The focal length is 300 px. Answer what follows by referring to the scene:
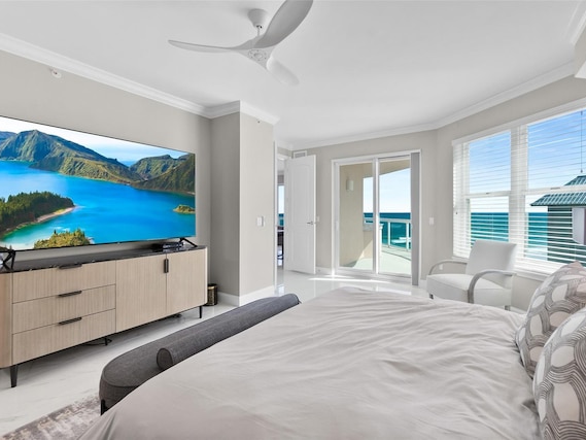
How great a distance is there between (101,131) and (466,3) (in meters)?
3.31

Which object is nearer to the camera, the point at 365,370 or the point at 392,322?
the point at 365,370

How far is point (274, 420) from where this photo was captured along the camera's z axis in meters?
0.81

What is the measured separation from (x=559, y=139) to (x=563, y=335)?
300 centimetres

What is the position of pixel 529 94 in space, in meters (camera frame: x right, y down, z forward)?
(2.56, -1.36, 3.14)

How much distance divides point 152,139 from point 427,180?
393 centimetres

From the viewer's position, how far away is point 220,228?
406 centimetres

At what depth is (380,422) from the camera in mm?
788

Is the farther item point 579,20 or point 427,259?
point 427,259

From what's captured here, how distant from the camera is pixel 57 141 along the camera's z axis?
2.59m

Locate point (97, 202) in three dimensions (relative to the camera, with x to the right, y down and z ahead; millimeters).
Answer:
(-1826, -164, 2888)

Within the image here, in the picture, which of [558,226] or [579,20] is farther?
[558,226]

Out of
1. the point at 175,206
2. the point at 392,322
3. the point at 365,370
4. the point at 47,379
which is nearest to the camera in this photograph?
the point at 365,370

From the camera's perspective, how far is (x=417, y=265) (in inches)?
191

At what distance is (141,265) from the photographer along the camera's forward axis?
2893 millimetres

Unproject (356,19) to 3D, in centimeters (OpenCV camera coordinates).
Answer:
(46, -144, 214)

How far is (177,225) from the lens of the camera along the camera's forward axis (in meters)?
3.58

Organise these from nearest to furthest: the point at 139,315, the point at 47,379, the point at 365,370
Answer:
the point at 365,370 < the point at 47,379 < the point at 139,315

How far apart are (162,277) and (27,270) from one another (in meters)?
1.07

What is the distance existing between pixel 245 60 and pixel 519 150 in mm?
3136

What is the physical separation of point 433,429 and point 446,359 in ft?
1.39

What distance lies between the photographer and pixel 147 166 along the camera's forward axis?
3.28 meters

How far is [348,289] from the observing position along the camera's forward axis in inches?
85.2
